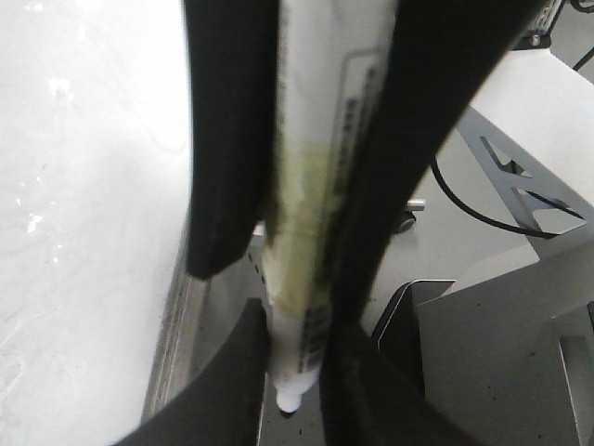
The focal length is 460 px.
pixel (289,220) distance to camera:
77 millimeters
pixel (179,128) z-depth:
260 millimeters
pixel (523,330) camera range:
562 millimeters
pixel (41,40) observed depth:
220 millimeters
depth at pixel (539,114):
443 millimeters
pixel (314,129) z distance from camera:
65 millimeters
